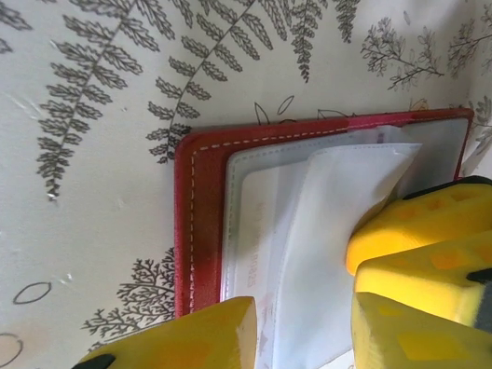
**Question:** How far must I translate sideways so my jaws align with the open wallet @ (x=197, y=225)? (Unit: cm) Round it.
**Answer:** left: 3

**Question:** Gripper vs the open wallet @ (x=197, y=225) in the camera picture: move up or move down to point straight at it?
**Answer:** up

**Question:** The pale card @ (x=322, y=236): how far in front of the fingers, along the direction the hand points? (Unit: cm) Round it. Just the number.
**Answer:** 4

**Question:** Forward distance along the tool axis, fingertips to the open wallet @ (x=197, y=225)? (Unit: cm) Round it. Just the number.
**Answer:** 1

